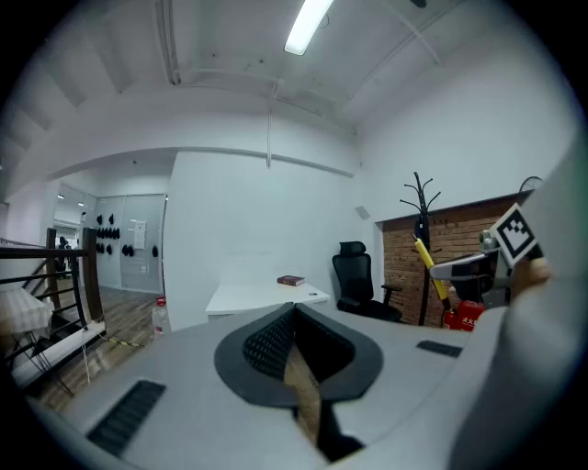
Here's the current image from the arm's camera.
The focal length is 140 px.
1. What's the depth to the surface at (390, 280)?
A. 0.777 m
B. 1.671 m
B. 1.671 m
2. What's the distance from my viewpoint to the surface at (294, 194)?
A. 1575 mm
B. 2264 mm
A. 1575 mm
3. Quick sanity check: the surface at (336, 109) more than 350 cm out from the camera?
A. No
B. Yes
A. No
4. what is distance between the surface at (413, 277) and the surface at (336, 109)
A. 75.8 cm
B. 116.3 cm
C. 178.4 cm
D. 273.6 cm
D. 273.6 cm
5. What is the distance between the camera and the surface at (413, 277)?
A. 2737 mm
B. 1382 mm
B. 1382 mm
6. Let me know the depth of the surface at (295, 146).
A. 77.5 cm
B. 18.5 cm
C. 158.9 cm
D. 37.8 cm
C. 158.9 cm
